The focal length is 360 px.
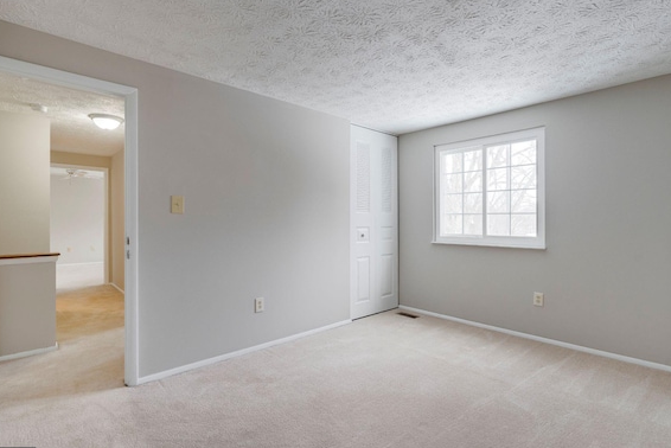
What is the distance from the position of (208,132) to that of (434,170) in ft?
8.78

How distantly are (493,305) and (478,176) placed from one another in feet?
4.67

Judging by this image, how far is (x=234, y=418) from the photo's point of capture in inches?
83.2

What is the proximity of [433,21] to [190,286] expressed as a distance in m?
2.48

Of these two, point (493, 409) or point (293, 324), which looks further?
point (293, 324)

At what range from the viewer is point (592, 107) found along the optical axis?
10.3 feet

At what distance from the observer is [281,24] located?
2.05m

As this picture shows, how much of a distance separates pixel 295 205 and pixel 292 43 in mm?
1595

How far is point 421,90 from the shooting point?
10.1 ft

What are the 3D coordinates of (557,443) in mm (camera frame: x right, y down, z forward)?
(1170, 1157, 1894)

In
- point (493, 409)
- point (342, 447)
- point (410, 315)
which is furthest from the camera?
point (410, 315)

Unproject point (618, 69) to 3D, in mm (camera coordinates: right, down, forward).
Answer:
(2117, -1159, 2672)

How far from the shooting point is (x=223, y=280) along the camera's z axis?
2996mm

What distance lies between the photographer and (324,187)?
3801 millimetres

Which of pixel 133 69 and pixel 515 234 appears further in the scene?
pixel 515 234

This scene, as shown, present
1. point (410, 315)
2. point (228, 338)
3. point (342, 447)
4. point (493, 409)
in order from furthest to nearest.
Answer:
point (410, 315)
point (228, 338)
point (493, 409)
point (342, 447)

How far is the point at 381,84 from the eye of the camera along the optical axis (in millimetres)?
2962

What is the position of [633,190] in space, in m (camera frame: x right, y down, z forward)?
(2.45, -0.28, 2.94)

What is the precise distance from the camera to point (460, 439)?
1930 millimetres

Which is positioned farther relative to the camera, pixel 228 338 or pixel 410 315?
pixel 410 315

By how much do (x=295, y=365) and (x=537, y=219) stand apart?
267cm

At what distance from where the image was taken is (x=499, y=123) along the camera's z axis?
12.3 feet

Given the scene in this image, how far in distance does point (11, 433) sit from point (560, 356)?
389cm
